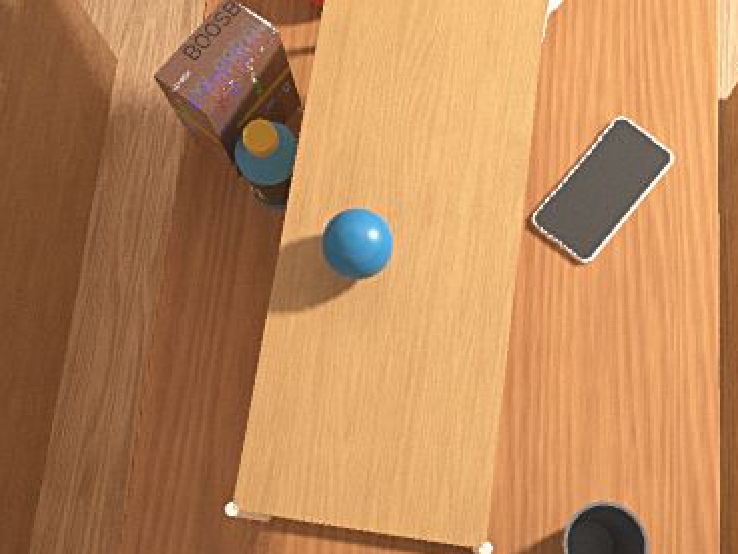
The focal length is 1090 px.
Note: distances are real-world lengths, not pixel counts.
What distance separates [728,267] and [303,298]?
1019mm

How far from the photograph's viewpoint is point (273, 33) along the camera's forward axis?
94.4cm

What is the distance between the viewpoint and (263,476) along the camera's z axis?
2.783 ft

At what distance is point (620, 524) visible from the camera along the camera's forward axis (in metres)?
0.934

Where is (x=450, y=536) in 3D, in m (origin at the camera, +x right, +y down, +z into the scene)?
(0.060, 0.191, 0.830)

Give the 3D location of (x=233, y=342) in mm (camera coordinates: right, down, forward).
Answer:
(-129, 61, 1050)

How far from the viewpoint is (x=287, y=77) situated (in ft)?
3.363

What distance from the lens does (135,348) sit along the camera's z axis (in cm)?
172.9

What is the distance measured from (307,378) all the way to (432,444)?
4.28 inches

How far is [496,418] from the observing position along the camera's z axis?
848mm

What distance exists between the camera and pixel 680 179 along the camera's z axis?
1060 millimetres

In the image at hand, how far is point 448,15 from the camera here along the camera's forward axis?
93.0 cm
